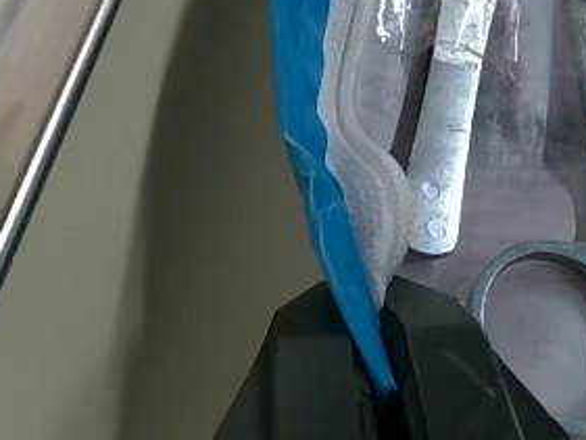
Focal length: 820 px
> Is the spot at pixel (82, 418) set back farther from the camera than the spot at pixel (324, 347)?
Yes.
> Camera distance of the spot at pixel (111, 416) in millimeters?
Approx. 101 millimeters.
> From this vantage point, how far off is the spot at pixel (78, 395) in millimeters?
Approx. 103 millimeters.
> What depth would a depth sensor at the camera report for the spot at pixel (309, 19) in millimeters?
Approx. 110 millimeters.
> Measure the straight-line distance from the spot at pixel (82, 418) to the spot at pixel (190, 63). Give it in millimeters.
Approx. 62 millimeters.
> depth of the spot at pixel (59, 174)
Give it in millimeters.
Approx. 122 millimeters.
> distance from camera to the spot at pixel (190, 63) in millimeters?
Approx. 135 millimeters.
